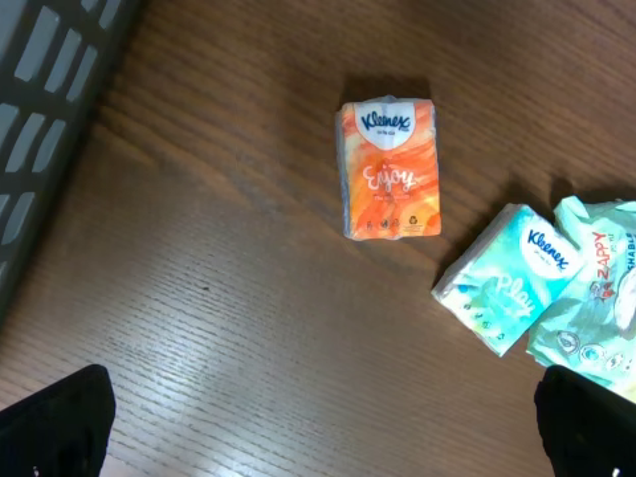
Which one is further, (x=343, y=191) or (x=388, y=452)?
(x=388, y=452)

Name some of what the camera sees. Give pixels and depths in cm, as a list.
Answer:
- orange Kleenex pack [388,168]: 23.2 cm

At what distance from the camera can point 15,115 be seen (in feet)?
0.517

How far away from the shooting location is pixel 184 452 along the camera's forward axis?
0.267 m

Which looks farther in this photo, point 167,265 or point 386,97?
point 167,265

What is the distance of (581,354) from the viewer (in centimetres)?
24.3

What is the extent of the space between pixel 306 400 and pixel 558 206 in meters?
0.193

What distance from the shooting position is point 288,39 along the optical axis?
249mm

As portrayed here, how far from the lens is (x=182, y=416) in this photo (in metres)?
0.265

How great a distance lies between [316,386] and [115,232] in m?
0.153

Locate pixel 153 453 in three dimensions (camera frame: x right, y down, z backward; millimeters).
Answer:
(-103, 134, -266)

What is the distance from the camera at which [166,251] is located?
25.5cm

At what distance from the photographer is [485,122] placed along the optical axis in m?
0.262

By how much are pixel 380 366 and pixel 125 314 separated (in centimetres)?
16.0

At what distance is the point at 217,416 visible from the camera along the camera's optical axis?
0.267m

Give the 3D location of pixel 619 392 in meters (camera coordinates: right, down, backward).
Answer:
(0.190, 0.097, -0.266)

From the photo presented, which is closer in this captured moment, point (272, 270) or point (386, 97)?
point (386, 97)

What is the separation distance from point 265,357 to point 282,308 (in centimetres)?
3.3
